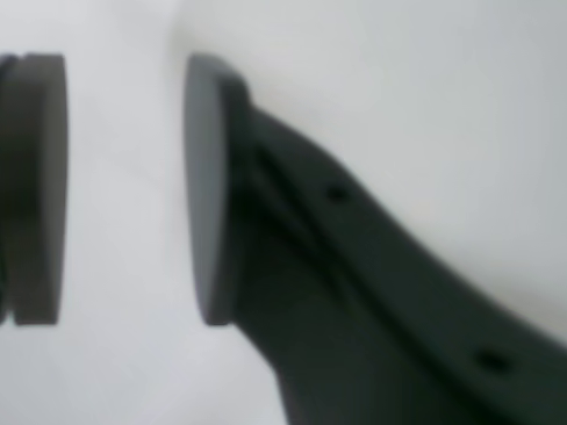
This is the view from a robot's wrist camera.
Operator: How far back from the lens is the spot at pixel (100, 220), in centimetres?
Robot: 17.3 centimetres
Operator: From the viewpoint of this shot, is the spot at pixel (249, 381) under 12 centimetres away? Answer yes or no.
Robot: no
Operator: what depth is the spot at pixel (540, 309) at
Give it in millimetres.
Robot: 150 millimetres
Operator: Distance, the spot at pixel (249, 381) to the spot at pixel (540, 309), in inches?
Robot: 2.5 inches
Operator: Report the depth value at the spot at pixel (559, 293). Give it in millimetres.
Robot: 149 millimetres
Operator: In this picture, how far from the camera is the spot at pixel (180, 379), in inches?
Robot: 6.6 inches
